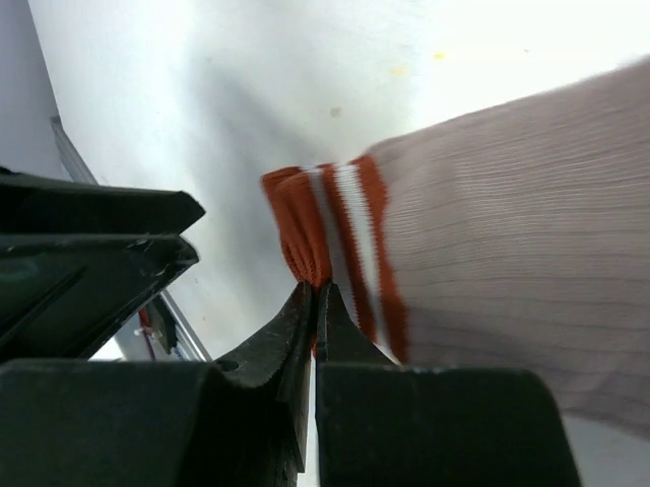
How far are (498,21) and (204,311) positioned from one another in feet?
0.987

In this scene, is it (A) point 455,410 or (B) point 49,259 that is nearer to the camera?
(A) point 455,410

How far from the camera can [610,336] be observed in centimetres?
9.1

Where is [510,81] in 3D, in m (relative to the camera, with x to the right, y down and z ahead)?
(0.040, -0.036, 0.089)

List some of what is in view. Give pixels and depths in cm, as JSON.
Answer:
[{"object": "pink sock", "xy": [508, 264], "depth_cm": 10.5}]

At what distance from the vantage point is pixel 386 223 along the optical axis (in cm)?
13.2

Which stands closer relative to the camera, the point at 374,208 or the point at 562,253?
the point at 562,253

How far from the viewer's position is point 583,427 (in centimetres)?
10.4

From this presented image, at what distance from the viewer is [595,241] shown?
8.7 cm

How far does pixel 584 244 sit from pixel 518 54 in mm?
44

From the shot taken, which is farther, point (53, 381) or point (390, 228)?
point (390, 228)

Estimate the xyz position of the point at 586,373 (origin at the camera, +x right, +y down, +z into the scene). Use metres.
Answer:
(0.063, 0.033, 0.099)

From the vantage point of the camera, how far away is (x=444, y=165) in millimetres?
110

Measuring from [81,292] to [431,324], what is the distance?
0.123 metres

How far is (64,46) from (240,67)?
338 millimetres

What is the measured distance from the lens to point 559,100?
8.3 centimetres

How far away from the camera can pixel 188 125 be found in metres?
0.229

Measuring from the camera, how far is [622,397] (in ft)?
0.309
